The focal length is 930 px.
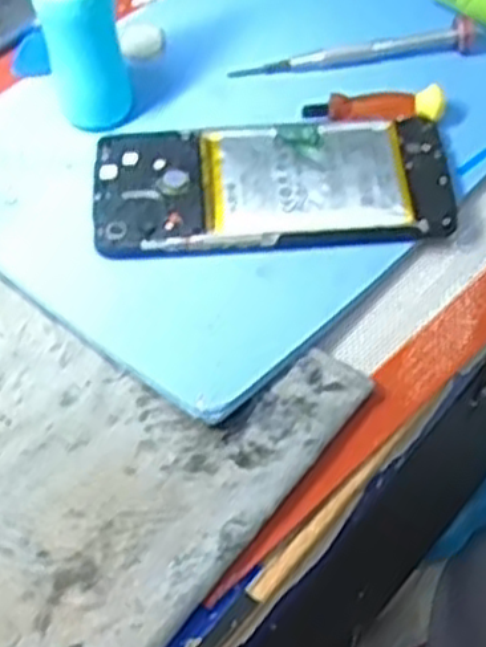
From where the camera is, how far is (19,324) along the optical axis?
0.403 metres

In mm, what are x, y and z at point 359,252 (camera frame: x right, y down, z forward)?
(51, -30, 411)

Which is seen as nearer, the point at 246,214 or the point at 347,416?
the point at 347,416

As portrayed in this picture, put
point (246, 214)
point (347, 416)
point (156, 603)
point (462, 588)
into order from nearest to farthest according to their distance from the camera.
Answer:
point (156, 603), point (347, 416), point (246, 214), point (462, 588)

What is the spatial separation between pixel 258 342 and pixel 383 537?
1.014 ft

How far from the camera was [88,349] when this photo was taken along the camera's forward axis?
38.9 centimetres

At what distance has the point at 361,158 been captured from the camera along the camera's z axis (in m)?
0.433

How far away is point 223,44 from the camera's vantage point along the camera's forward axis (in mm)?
506

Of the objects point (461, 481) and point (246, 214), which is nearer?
point (246, 214)

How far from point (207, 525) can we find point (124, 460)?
44mm

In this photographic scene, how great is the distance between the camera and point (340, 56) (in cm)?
48.1

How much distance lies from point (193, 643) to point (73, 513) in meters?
0.067

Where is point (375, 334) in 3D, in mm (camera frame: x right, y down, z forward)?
(57, 5, 401)

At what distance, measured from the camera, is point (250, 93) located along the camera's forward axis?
1.550 ft

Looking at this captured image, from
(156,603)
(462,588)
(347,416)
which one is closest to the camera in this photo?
(156,603)

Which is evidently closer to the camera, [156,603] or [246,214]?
[156,603]

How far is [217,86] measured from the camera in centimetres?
47.9

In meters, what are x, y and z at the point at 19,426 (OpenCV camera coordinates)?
(-0.089, 0.041, 0.374)

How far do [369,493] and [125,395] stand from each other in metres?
0.107

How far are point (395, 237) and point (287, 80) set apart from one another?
11.3 cm

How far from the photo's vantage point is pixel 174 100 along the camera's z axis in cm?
47.8

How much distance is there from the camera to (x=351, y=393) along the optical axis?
0.370 meters

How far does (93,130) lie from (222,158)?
71mm
